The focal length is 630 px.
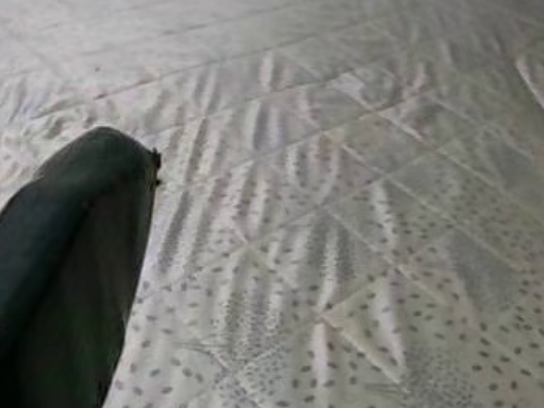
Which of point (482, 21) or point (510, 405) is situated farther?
point (482, 21)

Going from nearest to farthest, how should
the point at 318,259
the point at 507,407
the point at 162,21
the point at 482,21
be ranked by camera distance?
1. the point at 507,407
2. the point at 318,259
3. the point at 162,21
4. the point at 482,21

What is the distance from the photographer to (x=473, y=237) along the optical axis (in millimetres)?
657

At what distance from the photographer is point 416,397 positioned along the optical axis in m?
0.515

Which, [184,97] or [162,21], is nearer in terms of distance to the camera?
[184,97]

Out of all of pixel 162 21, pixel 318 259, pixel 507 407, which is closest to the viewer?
pixel 507 407

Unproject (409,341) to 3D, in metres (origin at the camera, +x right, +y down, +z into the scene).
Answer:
(0.117, 0.116, 0.553)

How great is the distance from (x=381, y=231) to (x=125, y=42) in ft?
1.458

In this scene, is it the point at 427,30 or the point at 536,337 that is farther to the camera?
the point at 427,30

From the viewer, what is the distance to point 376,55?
0.912m

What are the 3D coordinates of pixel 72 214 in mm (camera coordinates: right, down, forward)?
(-22, 1, 74)

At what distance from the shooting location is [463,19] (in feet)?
3.403

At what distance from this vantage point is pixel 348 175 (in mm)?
706

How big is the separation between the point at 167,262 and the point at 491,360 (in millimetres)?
293

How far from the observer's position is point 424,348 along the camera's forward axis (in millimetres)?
549

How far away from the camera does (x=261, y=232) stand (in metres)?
0.626

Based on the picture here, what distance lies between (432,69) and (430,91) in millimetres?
62

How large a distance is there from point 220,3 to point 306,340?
2.014 feet

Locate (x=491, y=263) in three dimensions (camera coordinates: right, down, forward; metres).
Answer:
(0.218, 0.059, 0.632)

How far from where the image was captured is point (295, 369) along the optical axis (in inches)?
20.52

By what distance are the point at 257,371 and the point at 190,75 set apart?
16.91 inches

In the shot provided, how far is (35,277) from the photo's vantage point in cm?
6.6
